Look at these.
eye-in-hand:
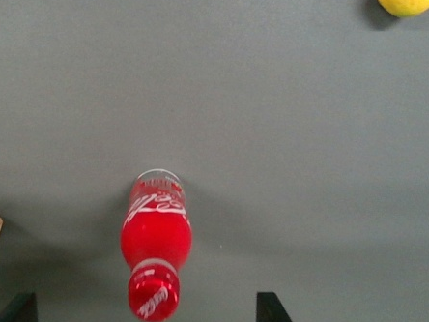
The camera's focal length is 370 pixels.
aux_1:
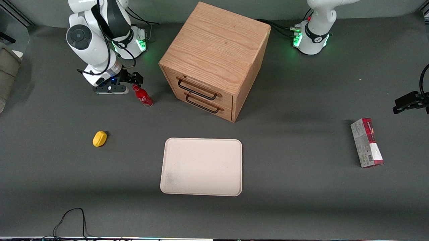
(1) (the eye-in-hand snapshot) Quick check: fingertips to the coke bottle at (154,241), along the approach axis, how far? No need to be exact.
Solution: Roughly 8 cm.
